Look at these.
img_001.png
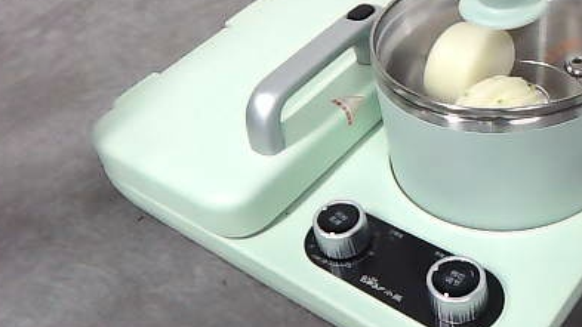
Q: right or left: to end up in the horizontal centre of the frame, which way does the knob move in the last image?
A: left
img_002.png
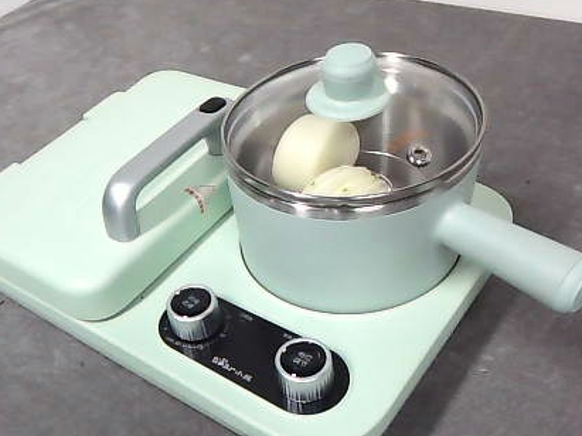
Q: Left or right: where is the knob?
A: left
